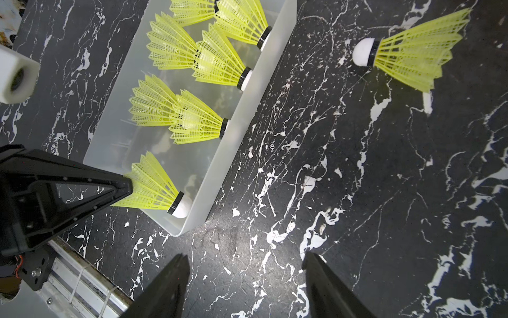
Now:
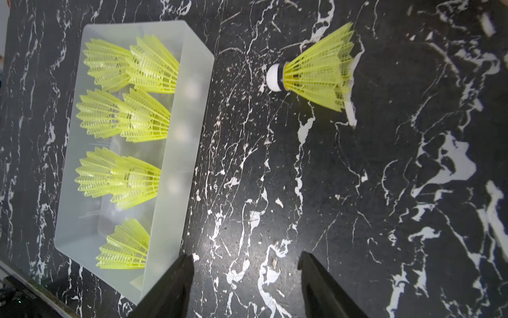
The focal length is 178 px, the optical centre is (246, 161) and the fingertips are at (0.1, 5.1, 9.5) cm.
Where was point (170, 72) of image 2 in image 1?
[254, 23]
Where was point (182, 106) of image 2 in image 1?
[265, 60]
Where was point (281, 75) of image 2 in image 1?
[376, 49]
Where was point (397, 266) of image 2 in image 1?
[445, 248]
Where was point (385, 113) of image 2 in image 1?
[461, 108]
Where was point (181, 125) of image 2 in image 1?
[257, 78]
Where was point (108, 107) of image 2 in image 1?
[180, 36]
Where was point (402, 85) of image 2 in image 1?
[482, 86]
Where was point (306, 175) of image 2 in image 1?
[371, 151]
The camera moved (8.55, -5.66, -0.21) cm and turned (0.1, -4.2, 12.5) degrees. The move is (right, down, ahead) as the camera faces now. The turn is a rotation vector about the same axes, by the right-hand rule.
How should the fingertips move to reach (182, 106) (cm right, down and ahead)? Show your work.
In image 1: (265, 60)
Lens distortion: small
With the camera's turn undone = (265, 60) rotated by (-0.1, 4.2, -12.5) degrees = (256, 57)
Shift in x = 256 - 182 = 74 px
Pixels from centre = 256 - 246 = 10 px
Depth = (focal length * move right - pixels from centre * move ahead) / shift = (178 * 8.55 - 10 * (-0.21)) / 74 = (1521.9 - (-2.1)) / 74 = 1524 / 74 = 20.6 cm
Right of the camera ~ -7.4 cm
Down from the camera ~ -5.9 cm
From the fingertips = (right, down, depth) - fingertips = (-7.4, -5.9, 20.6) - (0.1, 5.1, 9.5) = (-7.5, -11.0, 11.1) cm
Is that point where the fingertips would close? no
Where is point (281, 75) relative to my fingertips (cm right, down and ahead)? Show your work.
In image 1: (376, 49)
Lens distortion: small
With the camera's turn undone = (376, 49) rotated by (-0.1, 4.2, -12.5) degrees = (367, 15)
Shift in x = 367 - 281 = 86 px
Pixels from centre = 367 - 246 = 121 px
Depth = (focal length * move right - pixels from centre * move ahead) / shift = (178 * 8.55 - 121 * (-0.21)) / 86 = (1521.9 - (-25.41)) / 86 = 1547.31 / 86 = 18.0 cm
Right of the camera ~ 3.6 cm
Down from the camera ~ -8.1 cm
From the fingertips = (right, down, depth) - fingertips = (3.6, -8.1, 18.0) - (0.1, 5.1, 9.5) = (3.5, -13.2, 8.5) cm
Is that point where the fingertips would close? no
